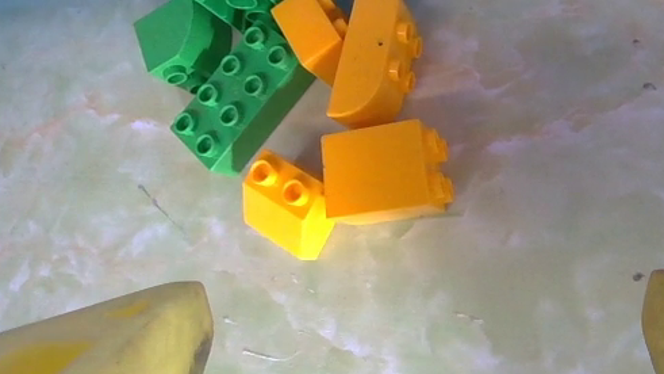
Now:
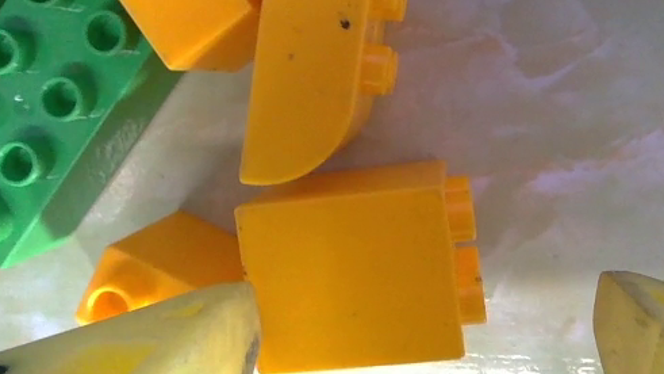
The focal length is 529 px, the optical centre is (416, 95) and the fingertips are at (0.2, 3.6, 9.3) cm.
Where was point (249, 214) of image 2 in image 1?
[328, 138]
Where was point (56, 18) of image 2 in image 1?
[256, 50]
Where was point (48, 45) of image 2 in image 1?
[250, 63]
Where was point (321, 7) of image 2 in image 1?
[370, 36]
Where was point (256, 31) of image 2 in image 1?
[342, 53]
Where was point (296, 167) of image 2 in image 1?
[352, 109]
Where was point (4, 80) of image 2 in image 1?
[229, 78]
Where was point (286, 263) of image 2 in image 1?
[343, 158]
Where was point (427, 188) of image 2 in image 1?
[413, 120]
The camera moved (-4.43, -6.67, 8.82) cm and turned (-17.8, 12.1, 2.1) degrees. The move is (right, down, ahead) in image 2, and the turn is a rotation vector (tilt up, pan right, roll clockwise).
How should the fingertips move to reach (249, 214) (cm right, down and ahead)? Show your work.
Same point in image 1: (328, 138)
Lens distortion: small
Without the rotation = (328, 138) rotated by (17.8, -12.1, -2.1) degrees = (201, -26)
Shift in y = -26 - 214 = -240 px
Pixels from centre = -26 - 95 = -121 px
Depth = (focal length * move down - pixels from centre * move ahead) / shift = (529 * (-6.67) - (-121) * 8.82) / (-240) = (-3528.43 - (-1067.22)) / (-240) = -2461.21 / (-240) = 10.3 cm
Right of the camera = (x - centre x) * depth / focal length = (249 - 416) * 10.3 / 529 = -3.3 cm
Down from the camera = (y - centre y) * depth / focal length = (214 - 95) * 10.3 / 529 = 2.3 cm
Offset = (right, down, depth) - fingertips = (-3.3, 2.3, 10.3) - (0.2, 3.6, 9.3) = (-3.5, -1.3, 1.0) cm
Between the fingers? maybe
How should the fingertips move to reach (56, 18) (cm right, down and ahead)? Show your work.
Same point in image 1: (256, 50)
Lens distortion: small
Without the rotation = (256, 50) rotated by (17.8, -12.1, -2.1) degrees = (98, -131)
Shift in y = -131 - 18 = -149 px
Pixels from centre = -131 - 95 = -226 px
Depth = (focal length * move down - pixels from centre * move ahead) / shift = (529 * (-6.67) - (-226) * 8.82) / (-149) = (-3528.43 - (-1993.32)) / (-149) = -1535.11 / (-149) = 10.3 cm
Right of the camera = (x - centre x) * depth / focal length = (56 - 416) * 10.3 / 529 = -7.0 cm
Down from the camera = (y - centre y) * depth / focal length = (18 - 95) * 10.3 / 529 = -1.5 cm
Offset = (right, down, depth) - fingertips = (-7.0, -1.5, 10.3) - (0.2, 3.6, 9.3) = (-7.2, -5.1, 1.0) cm
Between the fingers? no
